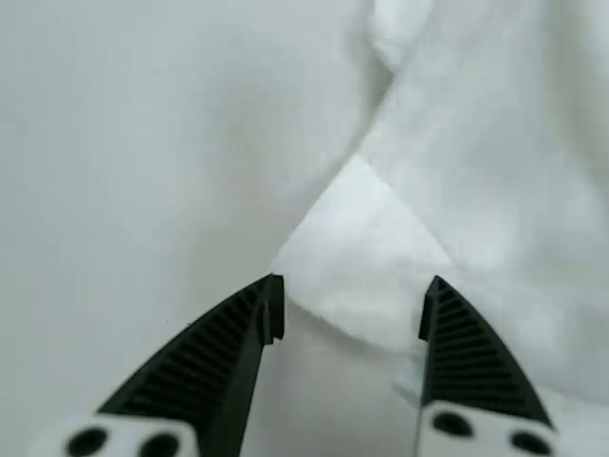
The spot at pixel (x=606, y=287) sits 11.8 centimeters from the camera.
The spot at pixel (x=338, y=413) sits 16.7 centimeters from the camera.
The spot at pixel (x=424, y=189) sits 14.1 centimeters from the camera.
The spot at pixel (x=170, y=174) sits 20.1 centimeters from the camera.
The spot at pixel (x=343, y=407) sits 16.5 centimeters from the camera.
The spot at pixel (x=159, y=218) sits 20.8 centimeters from the camera.
